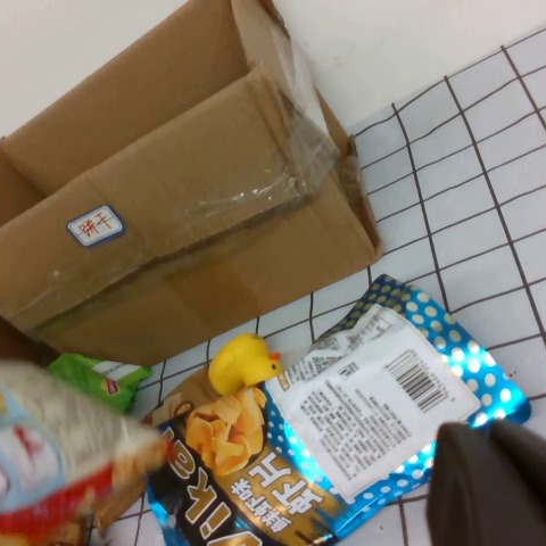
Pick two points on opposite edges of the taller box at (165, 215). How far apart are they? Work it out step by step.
Real span ≈ 29.2 cm
Edge pixels: (16, 325), (322, 101)
Apparent span = sqrt((322 - 16)^2 + (325 - 101)^2) = 379 px
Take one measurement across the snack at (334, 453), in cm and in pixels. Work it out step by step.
Real span ≈ 9.1 cm
Edge pixels: (283, 374), (374, 513)
Apparent span = sqrt((374 - 283)^2 + (513 - 374)^2) = 166 px
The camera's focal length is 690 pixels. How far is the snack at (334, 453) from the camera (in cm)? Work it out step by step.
Depth = focal length * real span / apparent span = 690 * 9.1 / 166 = 37.8 cm
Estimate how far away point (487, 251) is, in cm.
46.9
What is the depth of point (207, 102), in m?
0.420
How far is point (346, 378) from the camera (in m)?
0.392
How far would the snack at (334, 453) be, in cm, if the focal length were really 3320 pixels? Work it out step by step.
Depth = focal length * real span / apparent span = 3320 * 9.1 / 166 = 182.0 cm
